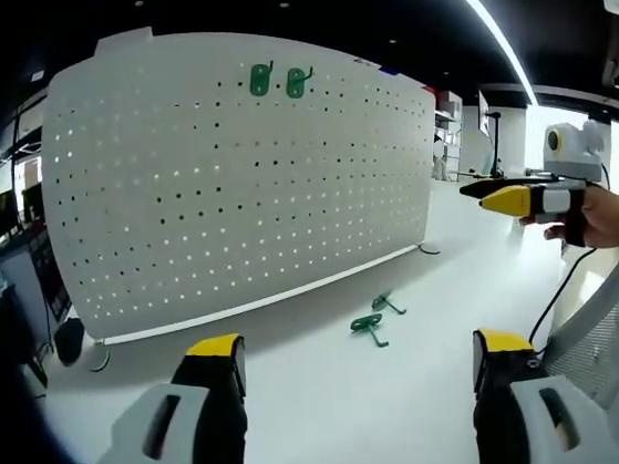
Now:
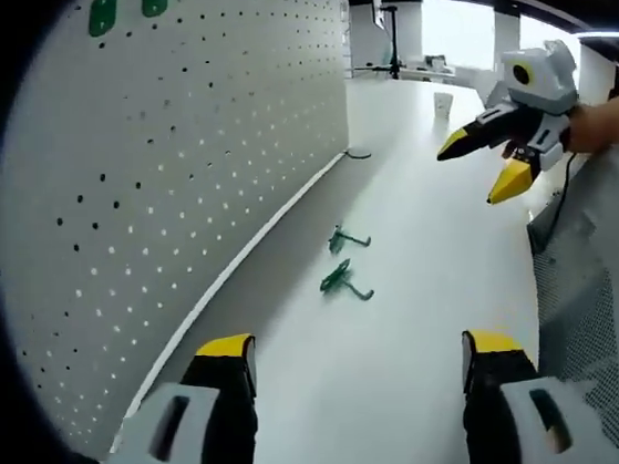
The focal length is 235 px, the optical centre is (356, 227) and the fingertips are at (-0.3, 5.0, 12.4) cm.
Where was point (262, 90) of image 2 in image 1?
[360, 175]
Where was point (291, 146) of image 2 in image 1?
[373, 225]
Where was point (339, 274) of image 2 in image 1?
[369, 323]
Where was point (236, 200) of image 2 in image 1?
[318, 247]
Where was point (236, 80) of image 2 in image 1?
[342, 162]
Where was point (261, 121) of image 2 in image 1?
[354, 198]
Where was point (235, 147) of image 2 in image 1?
[330, 210]
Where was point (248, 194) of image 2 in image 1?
[329, 247]
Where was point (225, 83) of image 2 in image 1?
[334, 162]
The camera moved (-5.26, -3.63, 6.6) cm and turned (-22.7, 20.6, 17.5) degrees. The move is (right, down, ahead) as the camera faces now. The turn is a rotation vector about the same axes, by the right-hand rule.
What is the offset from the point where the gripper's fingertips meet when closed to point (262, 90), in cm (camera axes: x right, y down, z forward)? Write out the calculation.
Match in image 1: (360, 175)
Lens distortion: too large to triangulate
Depth by eye ≈ 22.8 cm
Right of the camera ≈ -11.1 cm
Down from the camera ≈ -16.3 cm
From the fingertips = (right, down, depth) − fingertips = (-11.1, -16.3, 22.8) − (-0.3, 5.0, 12.4) = (-10.8, -21.3, 10.4) cm
Between the fingers? no
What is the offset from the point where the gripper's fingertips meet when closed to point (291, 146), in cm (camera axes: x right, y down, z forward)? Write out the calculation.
Match in image 1: (373, 225)
Lens distortion: too large to triangulate
Depth by eye ≈ 31.5 cm
Right of the camera ≈ -9.4 cm
Down from the camera ≈ -11.7 cm
From the fingertips = (right, down, depth) − fingertips = (-9.4, -11.7, 31.5) − (-0.3, 5.0, 12.4) = (-9.1, -16.7, 19.1) cm
Between the fingers? no
